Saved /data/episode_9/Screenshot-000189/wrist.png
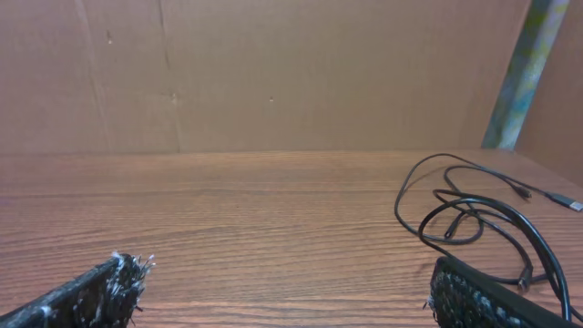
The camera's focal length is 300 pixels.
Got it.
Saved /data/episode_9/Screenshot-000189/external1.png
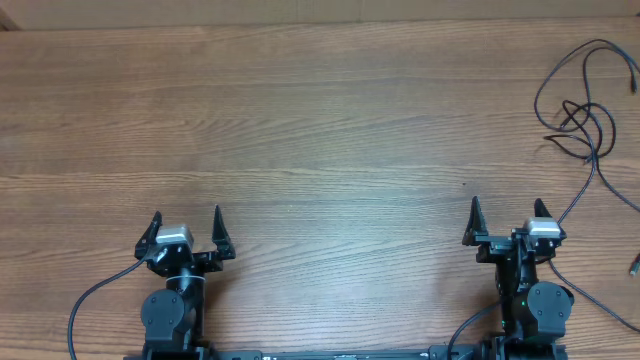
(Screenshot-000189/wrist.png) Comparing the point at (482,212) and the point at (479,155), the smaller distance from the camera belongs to the point at (482,212).
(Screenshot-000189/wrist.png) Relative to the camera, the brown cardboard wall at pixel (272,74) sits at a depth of 22.7 inches.
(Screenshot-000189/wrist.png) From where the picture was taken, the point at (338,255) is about 14.1 inches away.
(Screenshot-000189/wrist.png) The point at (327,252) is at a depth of 14.2 inches.
